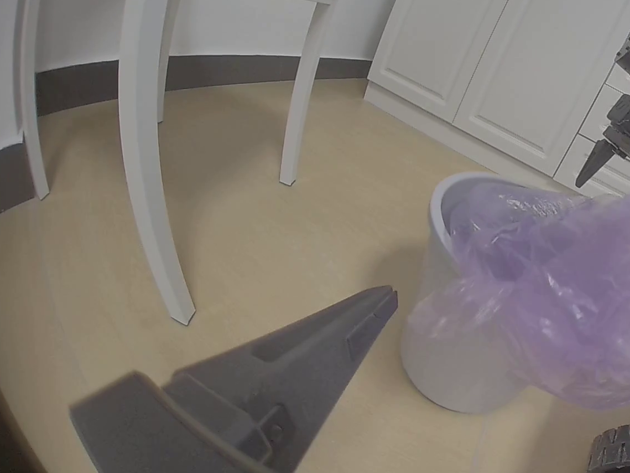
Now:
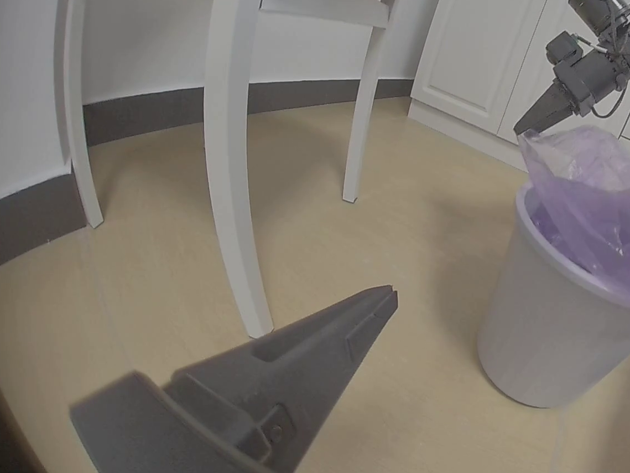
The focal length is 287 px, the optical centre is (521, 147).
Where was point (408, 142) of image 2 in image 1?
[359, 126]
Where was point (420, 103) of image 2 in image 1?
[376, 86]
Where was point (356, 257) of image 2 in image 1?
[286, 243]
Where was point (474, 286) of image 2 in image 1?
[406, 280]
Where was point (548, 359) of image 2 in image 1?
[462, 367]
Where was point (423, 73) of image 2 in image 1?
[382, 55]
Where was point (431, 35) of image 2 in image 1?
[393, 16]
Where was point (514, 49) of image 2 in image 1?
[475, 36]
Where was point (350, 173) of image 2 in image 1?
[288, 155]
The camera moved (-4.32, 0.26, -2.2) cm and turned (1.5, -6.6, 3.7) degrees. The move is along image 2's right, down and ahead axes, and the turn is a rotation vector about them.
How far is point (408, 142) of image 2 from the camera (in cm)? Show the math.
Same point in image 1: (359, 126)
Lens distortion: too large to triangulate
Depth by eye ≈ 91.5 cm
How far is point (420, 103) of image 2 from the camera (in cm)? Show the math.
Same point in image 1: (376, 86)
Lens distortion: too large to triangulate
Depth by eye ≈ 111.0 cm
